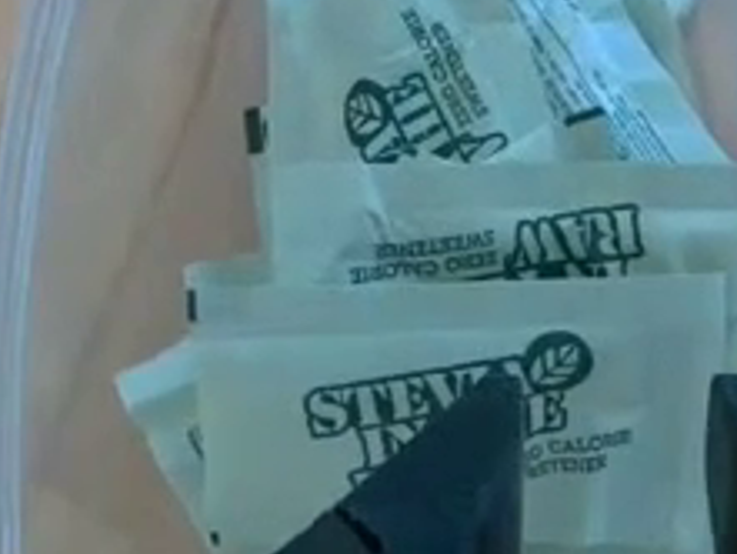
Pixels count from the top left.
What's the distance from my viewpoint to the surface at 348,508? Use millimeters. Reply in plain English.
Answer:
I'd say 76 millimetres.
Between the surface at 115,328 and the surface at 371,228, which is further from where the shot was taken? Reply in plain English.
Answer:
The more distant is the surface at 115,328.
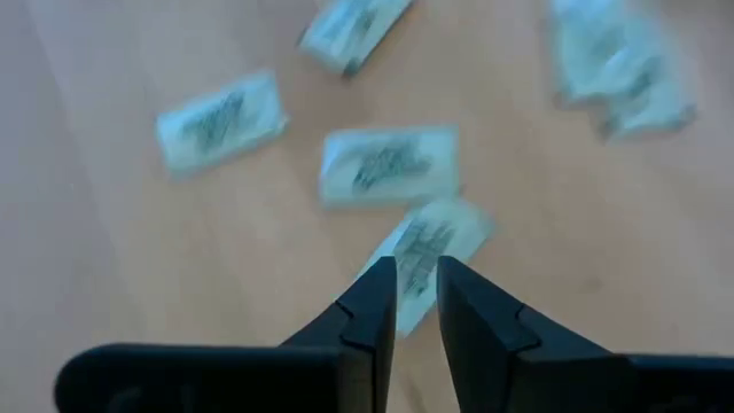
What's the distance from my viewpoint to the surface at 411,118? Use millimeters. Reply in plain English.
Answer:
I'd say 179 millimetres.
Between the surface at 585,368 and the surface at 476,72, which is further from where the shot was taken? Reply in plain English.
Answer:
The more distant is the surface at 476,72.
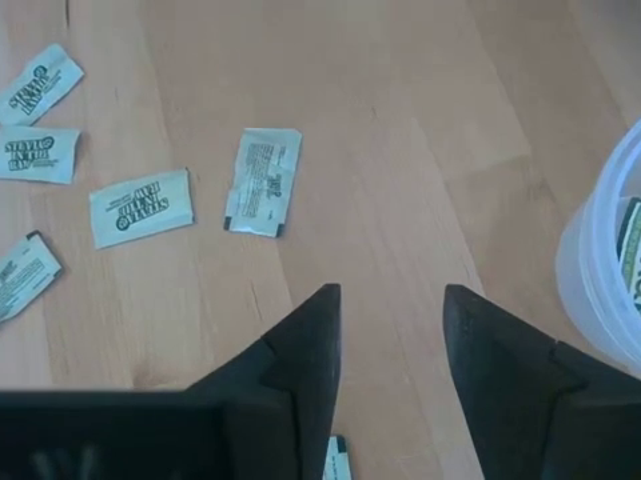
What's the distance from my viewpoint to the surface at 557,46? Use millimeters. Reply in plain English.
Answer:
I'd say 223 millimetres.
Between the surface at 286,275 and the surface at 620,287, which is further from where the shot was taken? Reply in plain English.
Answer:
The more distant is the surface at 286,275.
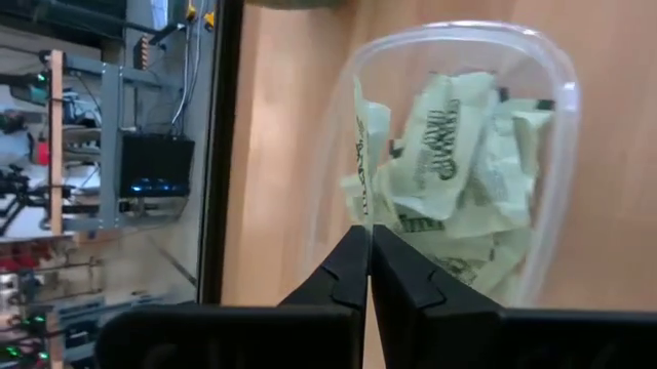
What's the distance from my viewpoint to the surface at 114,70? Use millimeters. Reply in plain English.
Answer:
I'd say 2454 millimetres.
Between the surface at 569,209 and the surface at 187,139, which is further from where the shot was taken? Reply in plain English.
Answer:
The more distant is the surface at 187,139.
